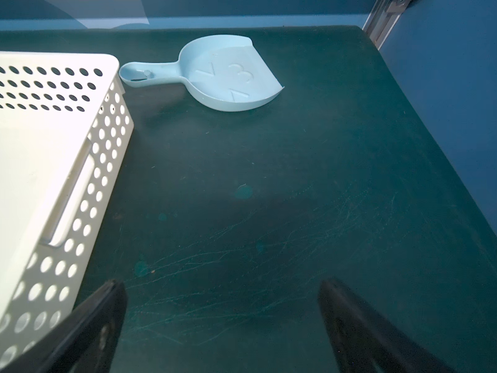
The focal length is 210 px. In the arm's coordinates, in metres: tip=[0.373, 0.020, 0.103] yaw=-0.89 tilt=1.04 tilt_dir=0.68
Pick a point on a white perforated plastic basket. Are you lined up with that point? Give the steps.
White perforated plastic basket: at (26, 126)
Spot straight below the gripper: (218, 310)
Offset right in the image ≈ -0.245 m
Offset up in the image ≈ 0.185 m
Image right, in the arm's axes = (cos(yaw), sin(yaw)) = (cos(-0.89), sin(-0.89)) = (0.629, -0.777)
Image up, in the arm's axes = (-sin(yaw), cos(yaw)) = (0.777, 0.629)
Move = offset right * image right + offset up * image up = -0.245 * (0.629, -0.777) + 0.185 * (0.777, 0.629) = (-0.010, 0.307) m
Target = tip + move = (0.373, 0.020) + (-0.010, 0.307) = (0.363, 0.327) m
Distance to move = sqrt((-0.010)^2 + 0.307^2) = 0.307 m
Lined up (within 0.02 m)? 0.307 >= 0.02, so no
